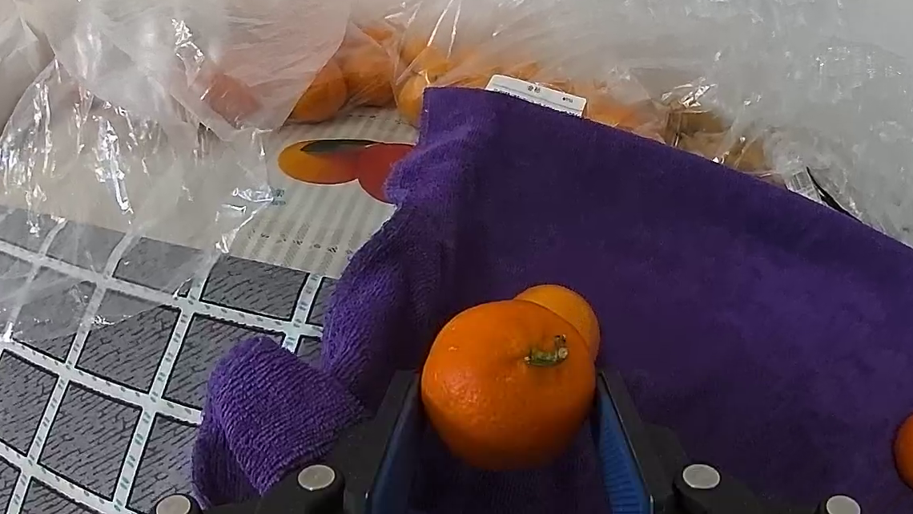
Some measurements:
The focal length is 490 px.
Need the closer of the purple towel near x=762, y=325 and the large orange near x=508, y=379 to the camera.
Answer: the large orange
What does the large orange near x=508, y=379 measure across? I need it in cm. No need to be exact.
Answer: about 4 cm
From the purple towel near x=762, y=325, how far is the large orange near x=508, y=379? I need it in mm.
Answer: about 157 mm
